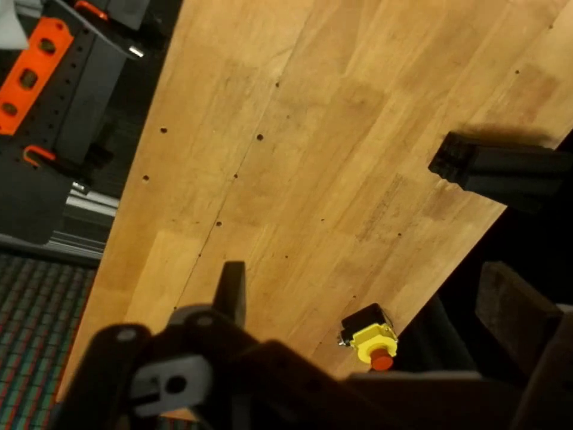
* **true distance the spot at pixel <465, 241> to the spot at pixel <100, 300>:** 64.4 cm
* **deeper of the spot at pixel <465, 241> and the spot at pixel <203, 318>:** the spot at pixel <465, 241>
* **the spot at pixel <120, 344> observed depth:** 10.1 cm
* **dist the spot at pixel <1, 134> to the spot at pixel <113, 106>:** 17.3 cm
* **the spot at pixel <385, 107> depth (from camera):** 62.3 cm
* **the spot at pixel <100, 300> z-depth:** 73.9 cm
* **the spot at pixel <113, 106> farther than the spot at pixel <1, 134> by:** 10.2 cm
